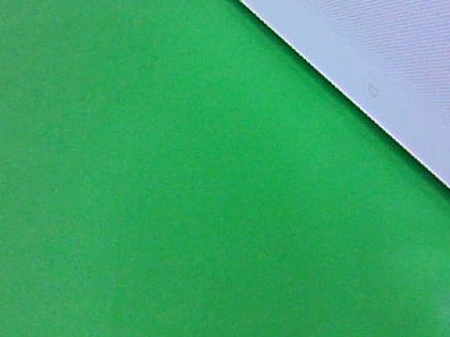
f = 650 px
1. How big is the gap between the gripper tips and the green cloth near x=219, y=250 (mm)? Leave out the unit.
260
